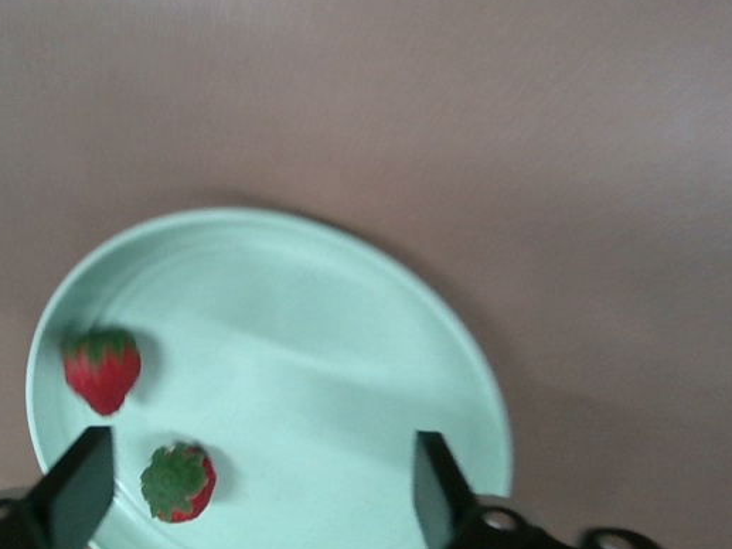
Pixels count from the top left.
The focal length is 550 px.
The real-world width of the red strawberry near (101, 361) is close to 0.03 metres.
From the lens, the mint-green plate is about 0.23 metres away.
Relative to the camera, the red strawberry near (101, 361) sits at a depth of 0.23 metres.
